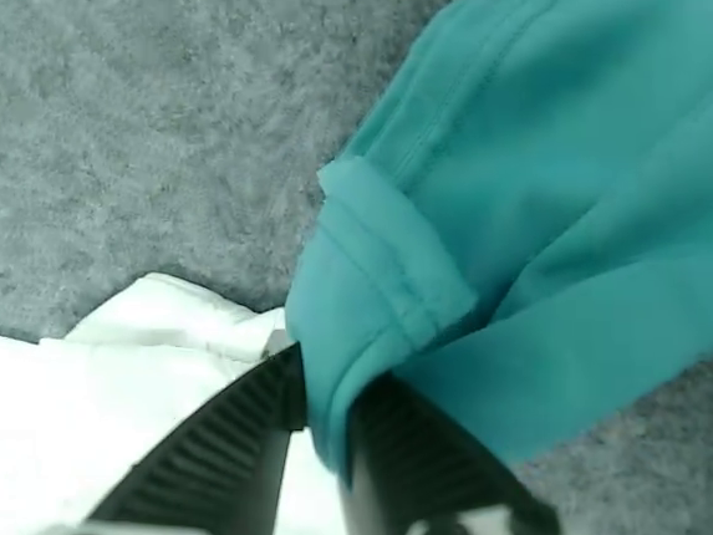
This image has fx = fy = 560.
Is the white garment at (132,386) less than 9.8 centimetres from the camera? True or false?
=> false
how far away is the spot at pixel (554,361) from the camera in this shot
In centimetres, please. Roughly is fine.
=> 13 centimetres
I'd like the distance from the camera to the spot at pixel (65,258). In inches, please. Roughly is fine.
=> 8 inches
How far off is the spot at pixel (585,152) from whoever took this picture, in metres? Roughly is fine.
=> 0.14 metres
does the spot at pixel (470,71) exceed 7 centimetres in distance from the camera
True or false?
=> true
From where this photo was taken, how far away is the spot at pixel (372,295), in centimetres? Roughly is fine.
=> 12 centimetres
